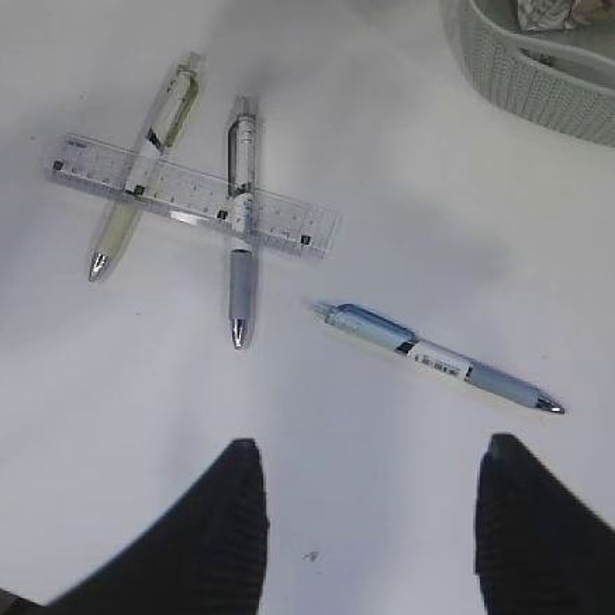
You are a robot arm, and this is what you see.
| forward gap from the fingertips along the tool axis to the pen seen at x=349, y=317 | 24 cm |
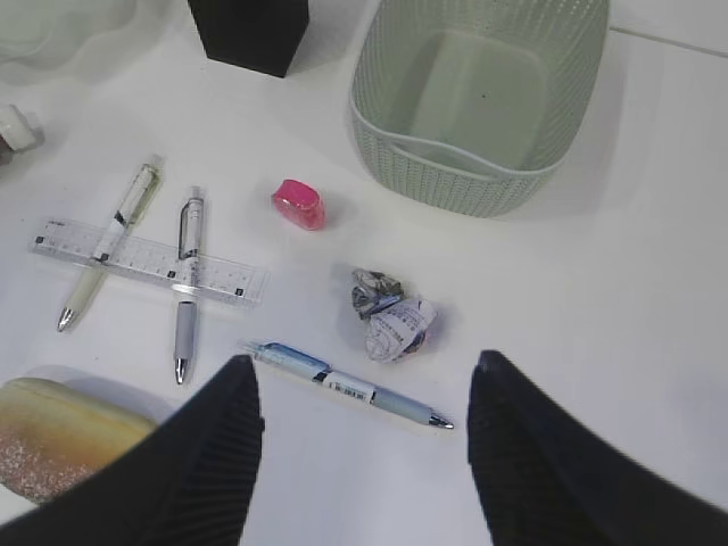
| forward gap from the fingertips along the tool axis to the blue-grey pen seen at x=279, y=355 | 21 cm |
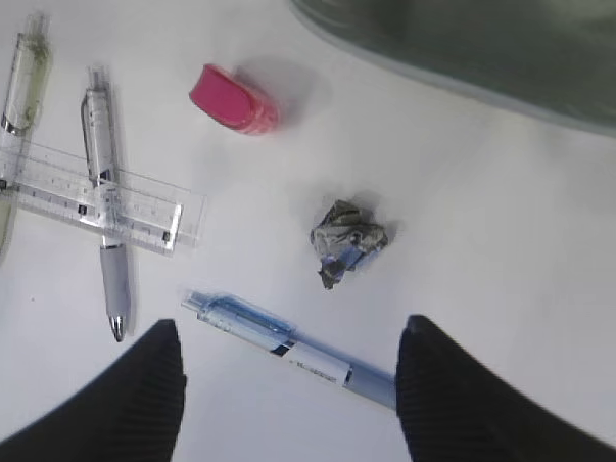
| forward gap from the fingertips along the tool axis to the blue-grey pen seen at x=229, y=314 | 12 cm |
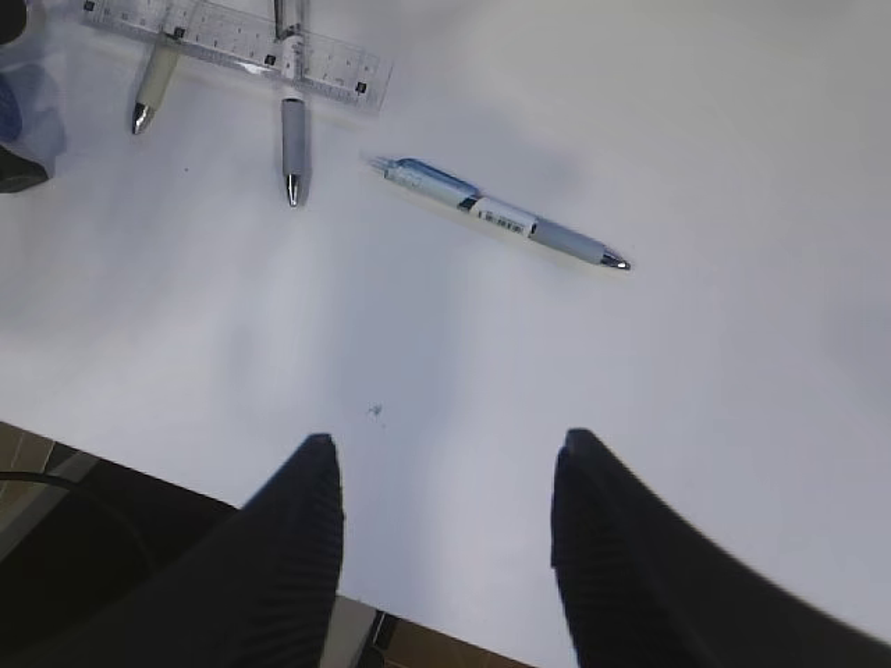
| forward gap from the fingertips along the tool axis to the pen seen at x=409, y=173 | 26 cm |
